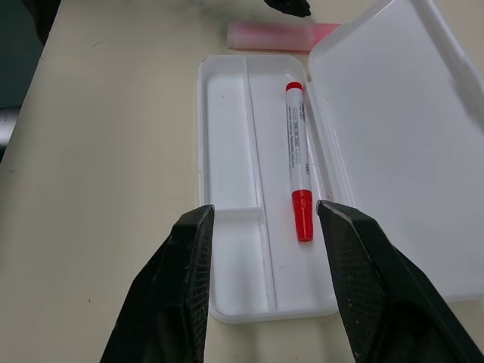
range to the red marker - 0.231 metres.
the red marker width - 0.013 metres.
